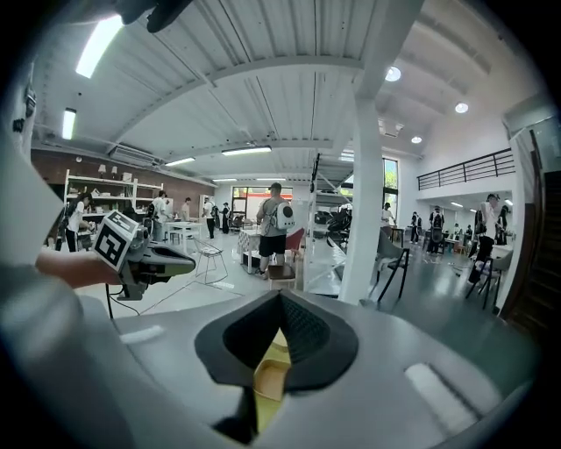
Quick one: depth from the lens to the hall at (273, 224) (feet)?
6.7
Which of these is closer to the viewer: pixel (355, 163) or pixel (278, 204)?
pixel (355, 163)
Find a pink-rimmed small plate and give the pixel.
not in view
